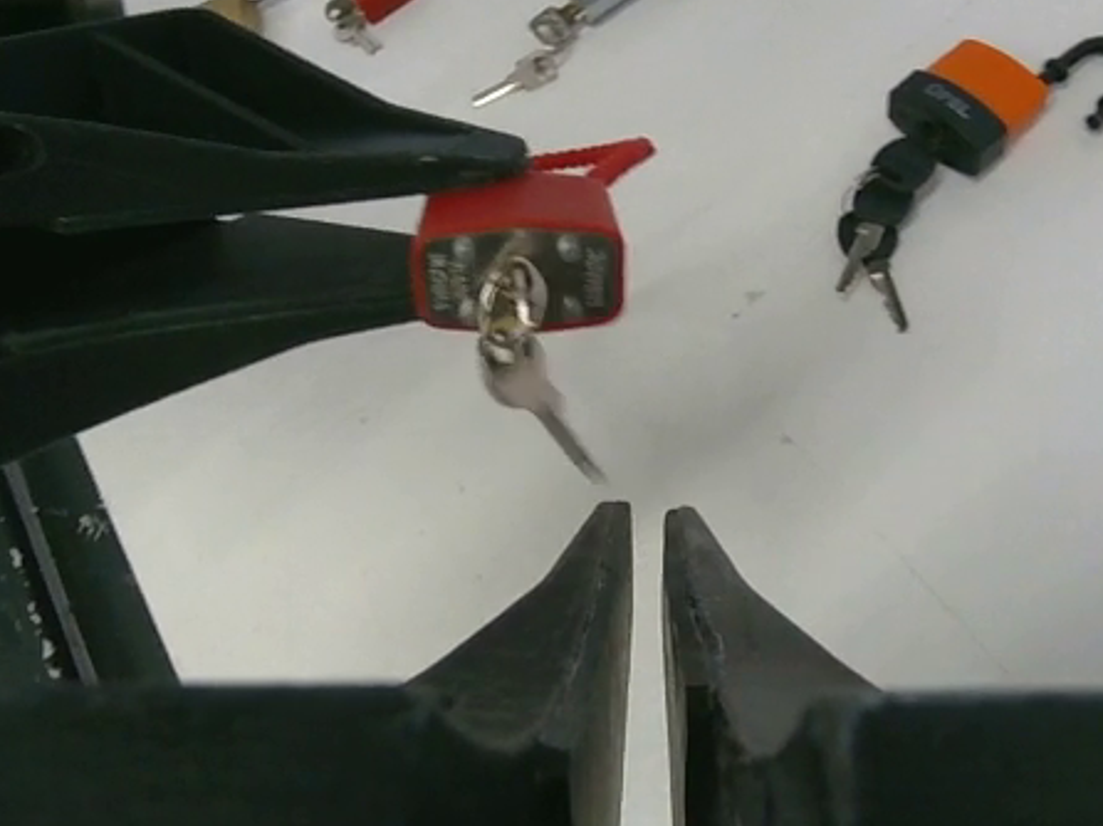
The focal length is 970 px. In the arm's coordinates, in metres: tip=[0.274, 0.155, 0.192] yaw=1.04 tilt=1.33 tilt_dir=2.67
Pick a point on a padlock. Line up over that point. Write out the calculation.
Padlock: at (540, 221)
Spot straight below the gripper: (799, 707)
Offset right in the image ~ -0.010 m
Offset up in the image ~ 0.041 m
Image right, in the arm's axes = (cos(yaw), sin(yaw)) = (cos(1.04), sin(1.04)) = (0.506, 0.862)
Image up, in the arm's axes = (-sin(yaw), cos(yaw)) = (-0.862, 0.506)
Move = offset right * image right + offset up * image up = -0.010 * (0.506, 0.862) + 0.041 * (-0.862, 0.506) = (-0.040, 0.012) m
Target = tip + move = (0.274, 0.155) + (-0.040, 0.012) = (0.234, 0.167) m
Distance to move = sqrt((-0.040)**2 + 0.012**2) = 0.042 m
Lined up already (within 0.02 m)? 0.042 >= 0.02, so no
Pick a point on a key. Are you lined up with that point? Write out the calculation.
Key: at (513, 364)
Spot straight below the gripper: (799, 707)
Offset right in the image ~ -0.016 m
Offset up in the image ~ 0.022 m
Image right, in the arm's axes = (cos(yaw), sin(yaw)) = (cos(1.04), sin(1.04)) = (0.506, 0.862)
Image up, in the arm's axes = (-sin(yaw), cos(yaw)) = (-0.862, 0.506)
Move = offset right * image right + offset up * image up = -0.016 * (0.506, 0.862) + 0.022 * (-0.862, 0.506) = (-0.027, -0.003) m
Target = tip + move = (0.274, 0.155) + (-0.027, -0.003) = (0.247, 0.152) m
Distance to move = sqrt((-0.027)**2 + (-0.003)**2) = 0.027 m
Lined up (within 0.02 m)? 0.027 >= 0.02, so no
